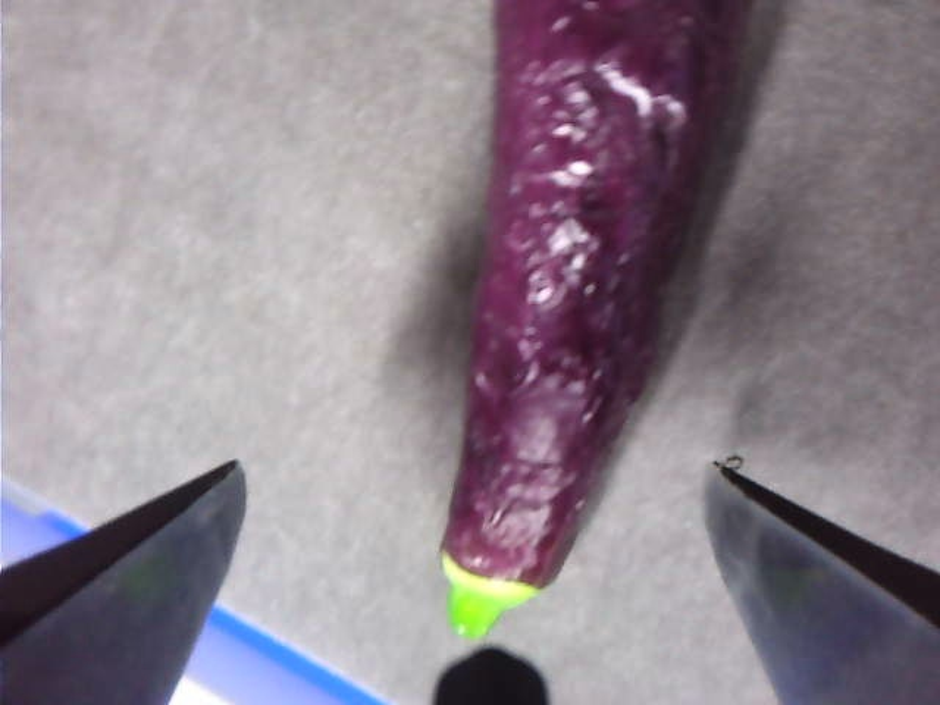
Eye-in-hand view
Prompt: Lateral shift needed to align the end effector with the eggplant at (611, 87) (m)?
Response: 0.021m right, roughly.

